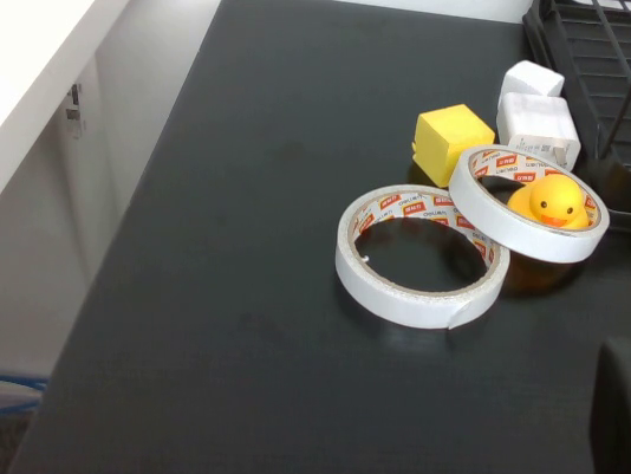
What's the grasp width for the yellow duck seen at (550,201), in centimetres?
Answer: roughly 4.0 cm
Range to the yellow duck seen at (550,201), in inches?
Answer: Roughly 15.5 in from the viewpoint.
